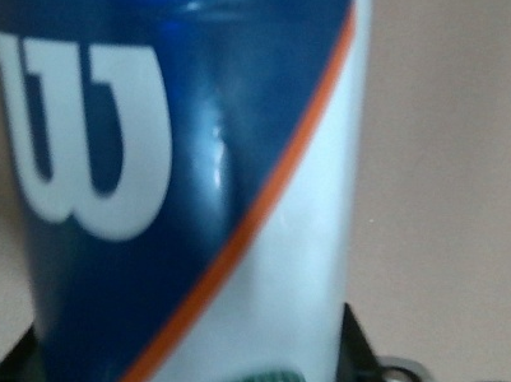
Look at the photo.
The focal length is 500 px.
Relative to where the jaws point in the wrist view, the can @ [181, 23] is 3 inches up.
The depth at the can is 3 inches.
